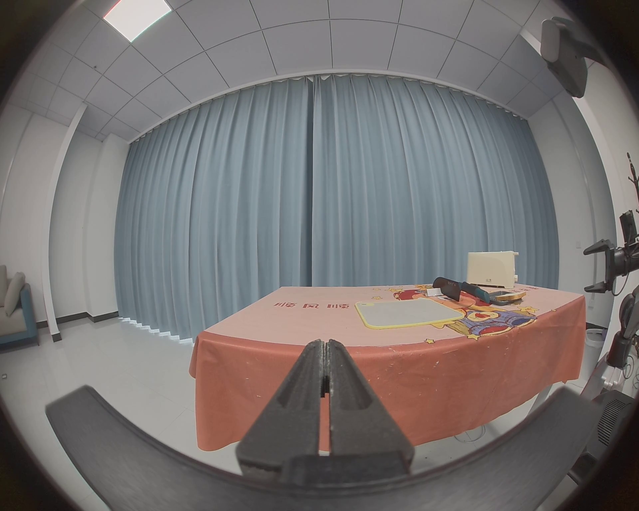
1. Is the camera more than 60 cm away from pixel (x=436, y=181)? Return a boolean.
true
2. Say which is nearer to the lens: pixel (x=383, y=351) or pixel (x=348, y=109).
pixel (x=383, y=351)
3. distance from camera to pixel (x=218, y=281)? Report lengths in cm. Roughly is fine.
140
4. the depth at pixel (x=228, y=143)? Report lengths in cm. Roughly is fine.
141
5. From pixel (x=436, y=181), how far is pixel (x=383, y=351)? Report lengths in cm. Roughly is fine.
155
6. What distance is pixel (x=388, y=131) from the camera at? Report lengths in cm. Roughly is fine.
131
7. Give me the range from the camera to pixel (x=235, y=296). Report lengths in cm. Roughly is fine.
139
